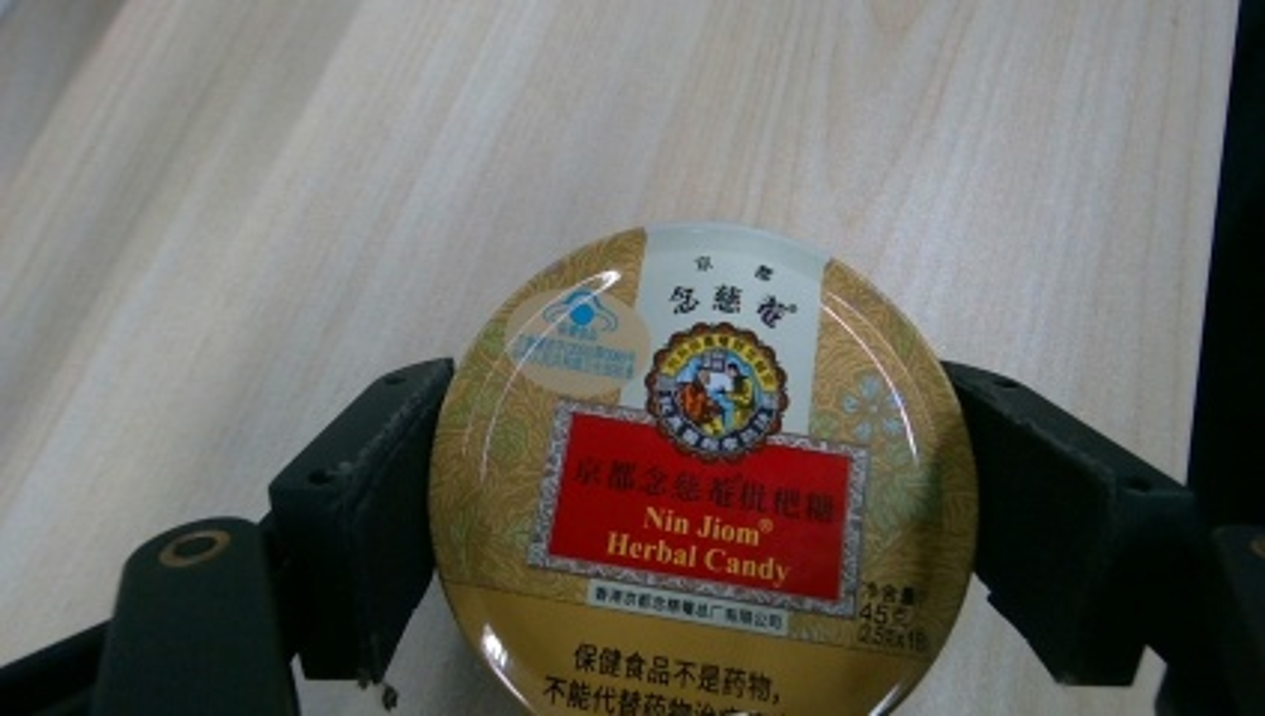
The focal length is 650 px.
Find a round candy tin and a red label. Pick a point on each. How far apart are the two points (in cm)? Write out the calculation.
Round candy tin: pixel (705, 466), depth: about 7.6 cm
Red label: pixel (732, 523), depth: about 7.5 cm
Offset across the image: about 0.7 cm
Depth offset = 7.6 - 7.5 = 0.1 cm
Total distance = sqrt(offset across the image^2 + depth offset^2) = sqrt(0.7^2 + 0.1^2) = 0.7 cm
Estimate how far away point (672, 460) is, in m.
0.08
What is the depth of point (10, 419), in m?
0.11
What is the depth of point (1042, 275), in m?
0.12
